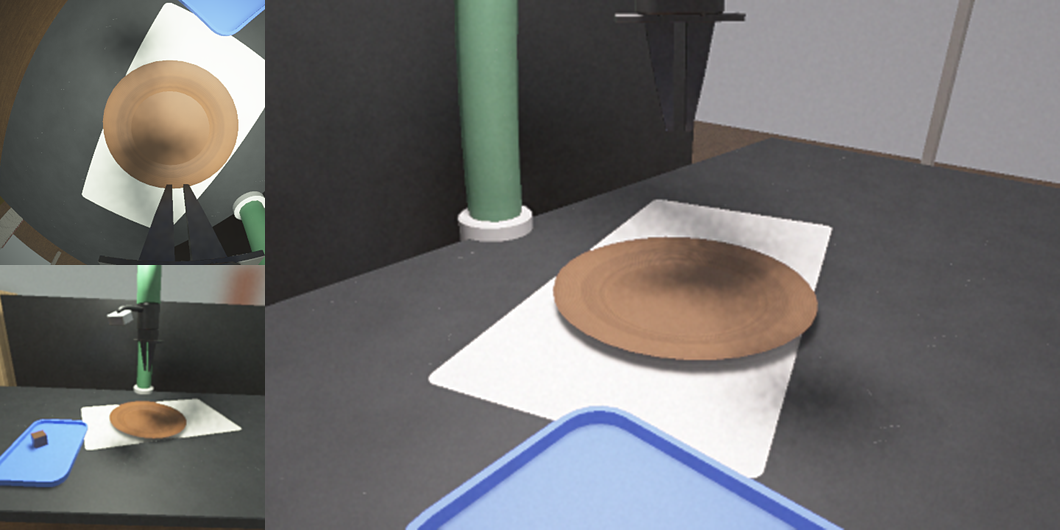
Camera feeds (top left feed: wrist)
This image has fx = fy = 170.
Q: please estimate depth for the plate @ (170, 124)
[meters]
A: 0.312
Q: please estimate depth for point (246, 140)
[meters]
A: 0.287
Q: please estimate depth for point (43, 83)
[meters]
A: 0.355
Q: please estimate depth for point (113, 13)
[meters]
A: 0.268
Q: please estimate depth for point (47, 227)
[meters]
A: 0.595
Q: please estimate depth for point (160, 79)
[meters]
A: 0.281
